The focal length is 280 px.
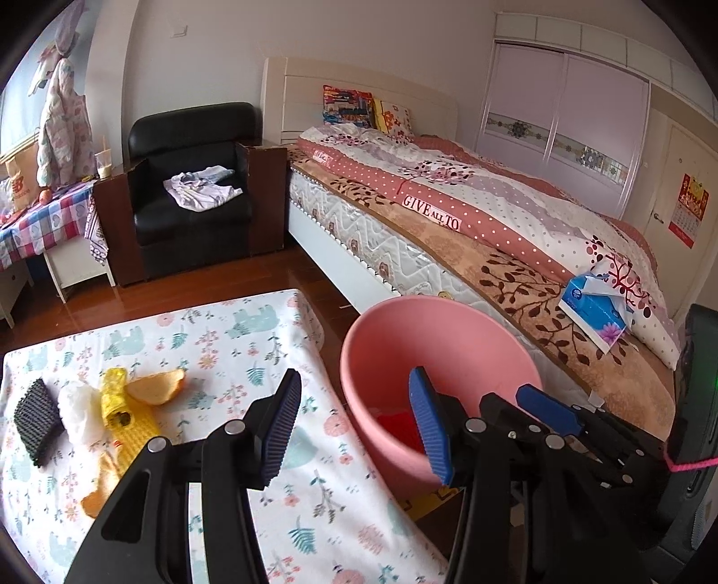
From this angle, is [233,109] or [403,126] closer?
[233,109]

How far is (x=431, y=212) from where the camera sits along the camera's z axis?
24.74 inches

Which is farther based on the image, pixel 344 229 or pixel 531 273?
pixel 344 229

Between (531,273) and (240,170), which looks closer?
(531,273)

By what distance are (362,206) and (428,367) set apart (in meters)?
0.542

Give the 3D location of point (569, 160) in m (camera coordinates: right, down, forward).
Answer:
(1.942, -1.326, 1.714)

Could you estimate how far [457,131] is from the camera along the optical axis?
2.237 meters

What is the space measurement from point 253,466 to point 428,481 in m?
0.226

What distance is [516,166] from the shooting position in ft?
7.345

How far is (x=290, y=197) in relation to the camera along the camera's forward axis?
1.248 meters

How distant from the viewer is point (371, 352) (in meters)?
0.325

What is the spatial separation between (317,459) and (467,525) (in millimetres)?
188

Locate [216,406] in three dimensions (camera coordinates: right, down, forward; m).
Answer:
(-0.134, 0.096, 0.227)

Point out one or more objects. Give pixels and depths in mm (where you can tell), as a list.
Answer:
- white wad (81,411)
- bed (449,234): 591 mm
- yellow net (128,427)
- blue tissue box (593,315): 343 mm
- pink bin (442,346): 370 mm
- floral cloth (225,333): 297 mm

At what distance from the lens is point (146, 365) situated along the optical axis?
23.8cm

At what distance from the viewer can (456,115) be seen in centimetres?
205.1

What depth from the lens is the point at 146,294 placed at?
996mm

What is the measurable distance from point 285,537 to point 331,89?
200.1 cm
